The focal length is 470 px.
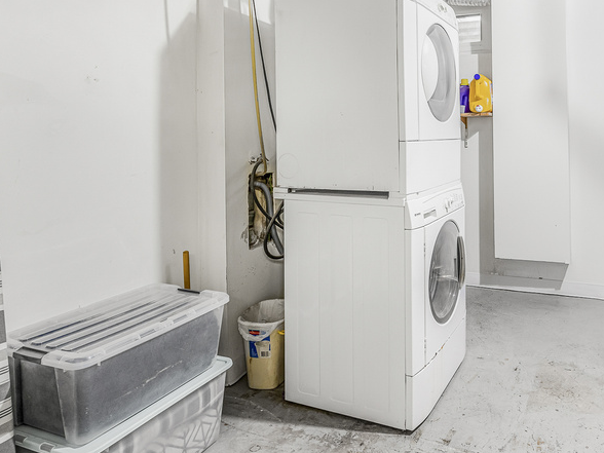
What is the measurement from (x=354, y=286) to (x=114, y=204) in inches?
42.8

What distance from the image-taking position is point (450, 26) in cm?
231

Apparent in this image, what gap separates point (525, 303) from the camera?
3.56 m

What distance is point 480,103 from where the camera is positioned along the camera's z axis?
12.1ft

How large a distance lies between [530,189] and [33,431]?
3432 mm

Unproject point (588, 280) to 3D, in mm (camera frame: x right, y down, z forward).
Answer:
(2368, 455, 3578)

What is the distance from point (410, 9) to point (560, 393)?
196cm

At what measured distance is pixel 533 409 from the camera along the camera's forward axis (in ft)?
6.89

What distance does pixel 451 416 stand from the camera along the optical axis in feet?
6.98

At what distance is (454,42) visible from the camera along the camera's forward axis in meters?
2.40

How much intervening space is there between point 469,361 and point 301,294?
1.15 meters

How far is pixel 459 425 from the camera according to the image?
6.72 feet

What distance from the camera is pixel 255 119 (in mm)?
2703

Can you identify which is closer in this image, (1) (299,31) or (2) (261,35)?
(1) (299,31)

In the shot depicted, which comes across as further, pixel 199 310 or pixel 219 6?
pixel 219 6

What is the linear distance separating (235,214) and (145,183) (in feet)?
1.48

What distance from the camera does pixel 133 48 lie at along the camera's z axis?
2.24 meters

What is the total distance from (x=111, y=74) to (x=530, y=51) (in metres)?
3.04

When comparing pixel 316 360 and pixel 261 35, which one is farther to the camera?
pixel 261 35

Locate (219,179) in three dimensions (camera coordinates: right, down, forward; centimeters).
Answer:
(-39, -23, 248)

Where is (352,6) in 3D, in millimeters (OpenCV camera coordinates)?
(225, -929, 1997)
